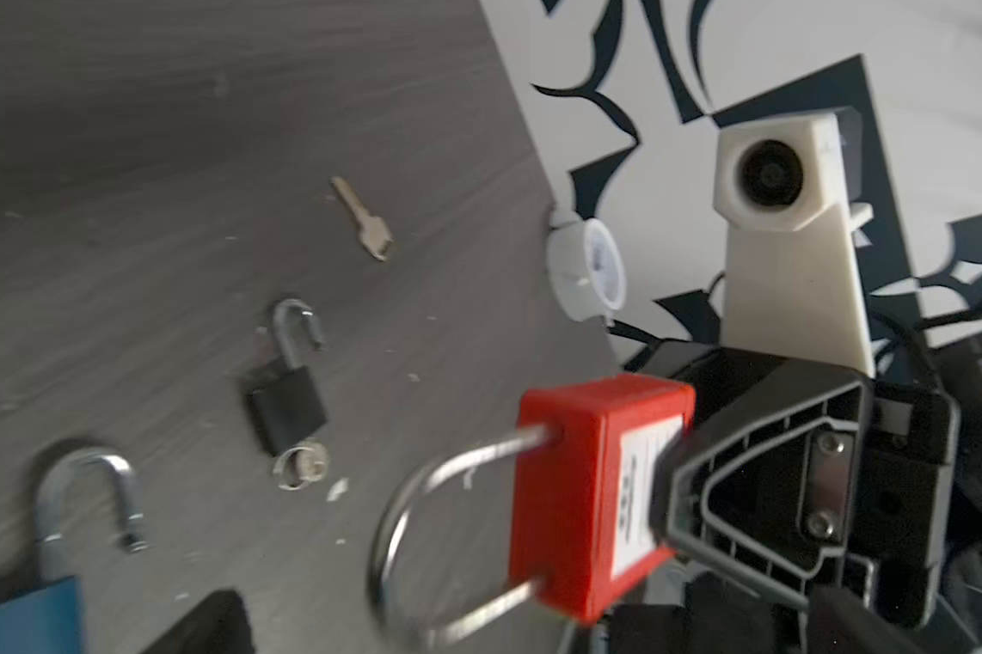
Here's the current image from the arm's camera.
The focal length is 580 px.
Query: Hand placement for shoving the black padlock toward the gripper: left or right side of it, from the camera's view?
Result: Left
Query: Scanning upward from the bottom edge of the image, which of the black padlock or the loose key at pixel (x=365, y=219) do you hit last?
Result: The loose key
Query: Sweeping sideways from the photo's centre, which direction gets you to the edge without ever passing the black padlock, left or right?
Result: Right
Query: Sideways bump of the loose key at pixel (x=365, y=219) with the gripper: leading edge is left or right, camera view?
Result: Left
